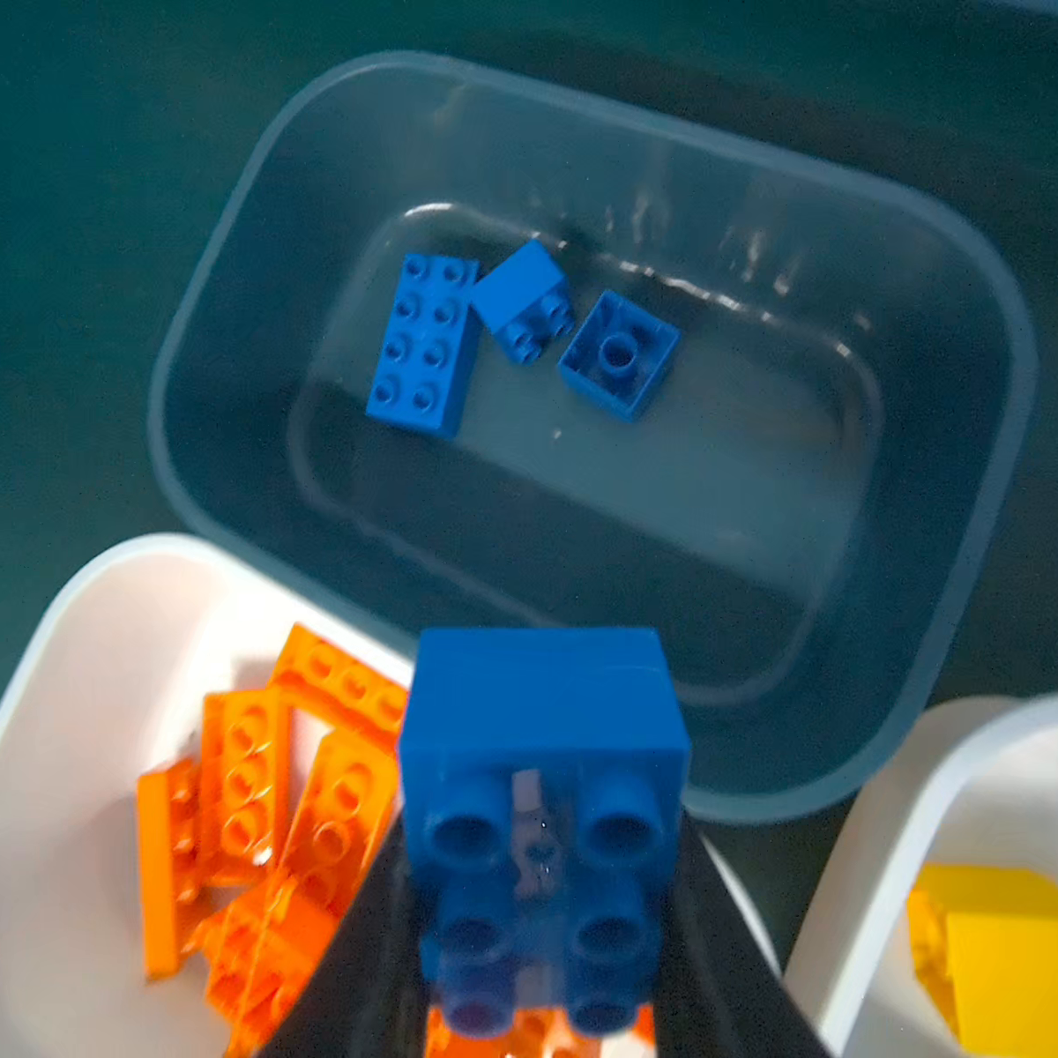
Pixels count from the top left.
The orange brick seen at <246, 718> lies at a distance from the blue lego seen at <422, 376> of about 0.142 metres.
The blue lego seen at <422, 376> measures 0.036 metres across.
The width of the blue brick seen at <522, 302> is 0.032 metres.
